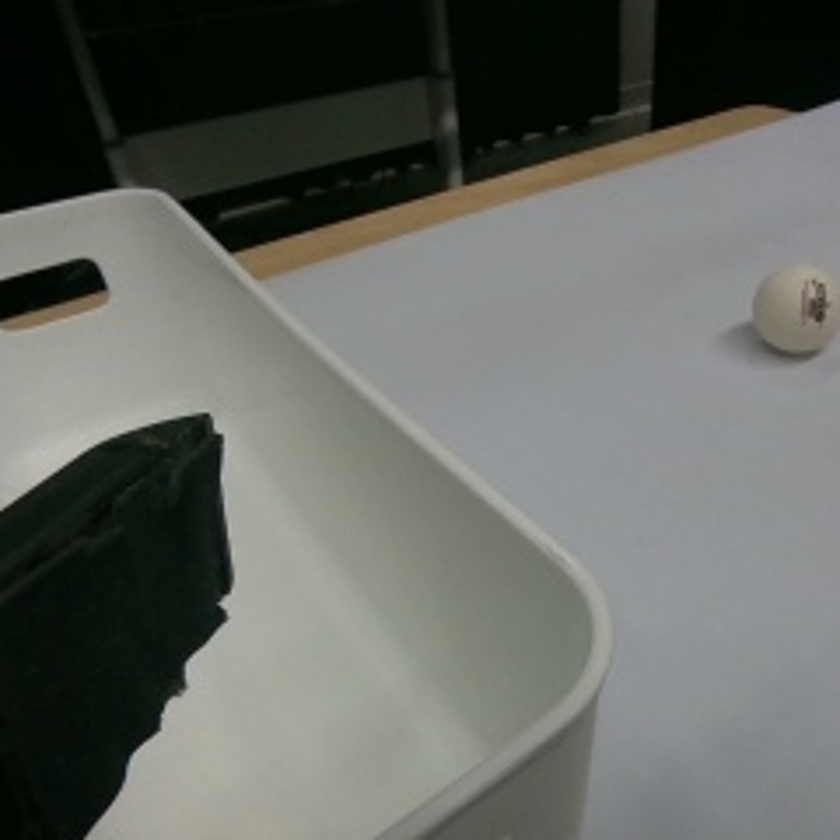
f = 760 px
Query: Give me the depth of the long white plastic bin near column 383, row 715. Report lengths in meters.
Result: 0.211m
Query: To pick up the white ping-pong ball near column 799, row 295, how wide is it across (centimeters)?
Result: 3.7cm
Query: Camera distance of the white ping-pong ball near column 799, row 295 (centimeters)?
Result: 32.8cm
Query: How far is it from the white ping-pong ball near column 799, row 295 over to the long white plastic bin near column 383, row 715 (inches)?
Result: 9.4in
